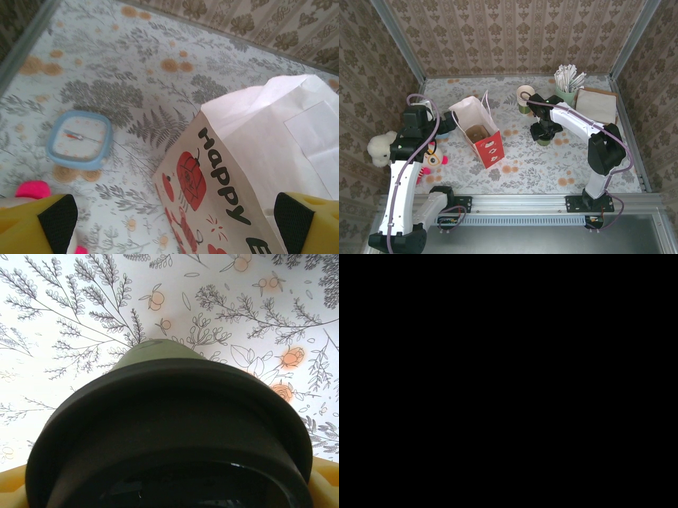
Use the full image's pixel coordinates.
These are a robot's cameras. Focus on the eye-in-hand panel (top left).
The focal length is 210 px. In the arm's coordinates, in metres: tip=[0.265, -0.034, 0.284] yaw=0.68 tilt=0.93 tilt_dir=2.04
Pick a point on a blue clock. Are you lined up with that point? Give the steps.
Blue clock: at (79, 138)
Going straight down, the gripper lands at: (130, 220)
Offset right in the image ≈ -0.091 m
Offset up in the image ≈ 0.117 m
Image right, in the arm's axes = (cos(yaw), sin(yaw)) = (cos(0.68), sin(0.68)) = (0.778, 0.629)
Image up, in the arm's axes = (-sin(yaw), cos(yaw)) = (-0.629, 0.778)
Move = offset right * image right + offset up * image up = -0.091 * (0.778, 0.629) + 0.117 * (-0.629, 0.778) = (-0.144, 0.034) m
Goal = tip + move = (0.265, -0.034) + (-0.144, 0.034) = (0.121, 0.000) m
Length of the move = sqrt((-0.144)^2 + 0.034^2) = 0.148 m
Lined up (within 0.02 m)? 0.148 >= 0.02, so no
